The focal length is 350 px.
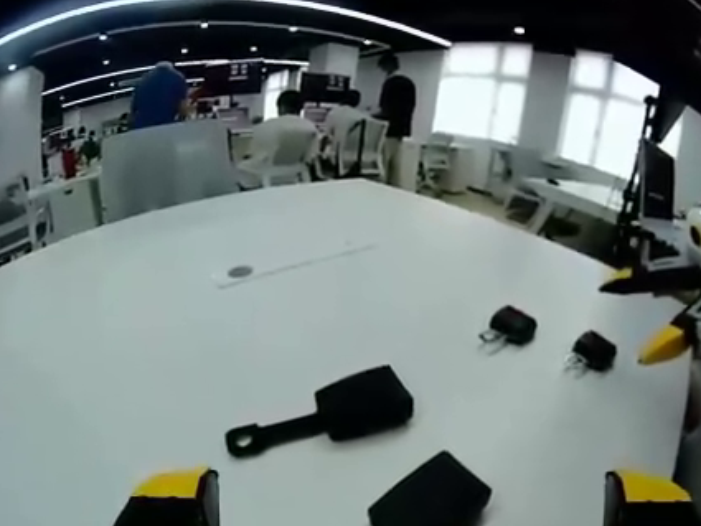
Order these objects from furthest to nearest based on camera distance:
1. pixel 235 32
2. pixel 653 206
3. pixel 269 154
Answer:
1. pixel 235 32
2. pixel 269 154
3. pixel 653 206

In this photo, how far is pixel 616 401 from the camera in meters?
0.272

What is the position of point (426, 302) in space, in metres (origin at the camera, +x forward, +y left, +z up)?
(0.464, -0.103, -0.054)

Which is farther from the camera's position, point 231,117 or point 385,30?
point 385,30

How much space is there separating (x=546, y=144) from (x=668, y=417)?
177.78 inches

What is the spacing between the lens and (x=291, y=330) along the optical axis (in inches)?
15.65

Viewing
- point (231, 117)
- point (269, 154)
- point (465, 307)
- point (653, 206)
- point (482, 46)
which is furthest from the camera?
point (482, 46)

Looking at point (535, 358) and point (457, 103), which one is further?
point (457, 103)

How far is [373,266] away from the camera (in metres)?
0.570

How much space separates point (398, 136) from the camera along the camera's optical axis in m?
3.588

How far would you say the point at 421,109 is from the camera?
5375 mm

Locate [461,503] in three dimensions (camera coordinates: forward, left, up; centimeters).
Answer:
(17.2, -6.4, -15.0)

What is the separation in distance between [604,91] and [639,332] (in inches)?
169.70

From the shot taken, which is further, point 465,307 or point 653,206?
point 653,206

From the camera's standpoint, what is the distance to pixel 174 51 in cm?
486.6

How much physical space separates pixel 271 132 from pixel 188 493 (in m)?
2.634

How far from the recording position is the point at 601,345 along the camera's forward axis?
328mm

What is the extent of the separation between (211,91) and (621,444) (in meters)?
3.945

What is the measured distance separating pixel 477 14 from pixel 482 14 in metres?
0.080

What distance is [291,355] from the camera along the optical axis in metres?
0.357

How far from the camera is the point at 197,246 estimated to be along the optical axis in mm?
642

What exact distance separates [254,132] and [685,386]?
9.084ft

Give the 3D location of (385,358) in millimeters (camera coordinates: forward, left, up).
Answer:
(355, -35, -100)
